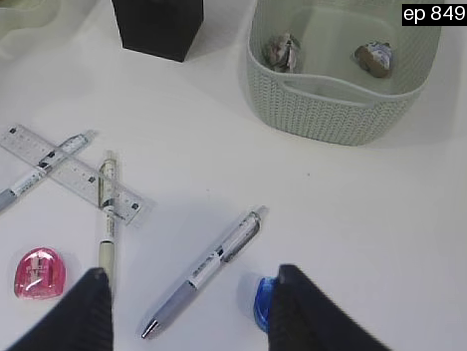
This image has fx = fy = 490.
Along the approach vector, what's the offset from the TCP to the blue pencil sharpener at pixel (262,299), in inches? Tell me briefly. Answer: The blue pencil sharpener at pixel (262,299) is 8.0 inches ahead.
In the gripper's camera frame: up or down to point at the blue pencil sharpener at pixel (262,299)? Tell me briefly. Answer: Down in the wrist-cam view.
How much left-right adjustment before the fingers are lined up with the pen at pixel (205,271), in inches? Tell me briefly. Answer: About 0.7 inches right.
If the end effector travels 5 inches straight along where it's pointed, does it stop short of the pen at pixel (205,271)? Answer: Yes.
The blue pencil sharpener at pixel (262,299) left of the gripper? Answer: No.
